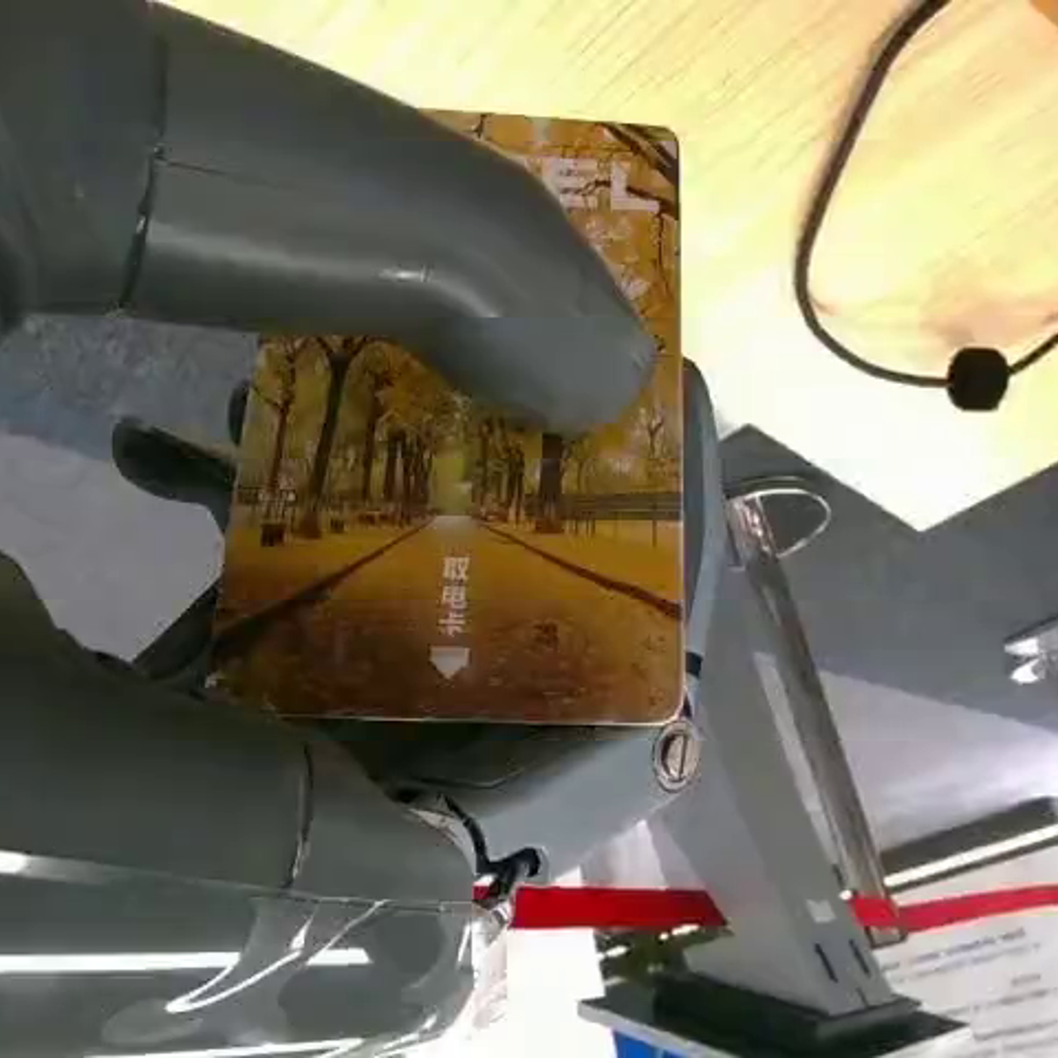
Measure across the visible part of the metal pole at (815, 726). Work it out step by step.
Real span ~ 81.3 cm
Opposite edges: (741, 497), (870, 896)
Apparent span = sqrt((870 - 741)**2 + (896 - 497)**2) = 419 px
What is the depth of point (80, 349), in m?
1.357
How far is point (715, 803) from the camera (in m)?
1.285
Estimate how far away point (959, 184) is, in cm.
30.5
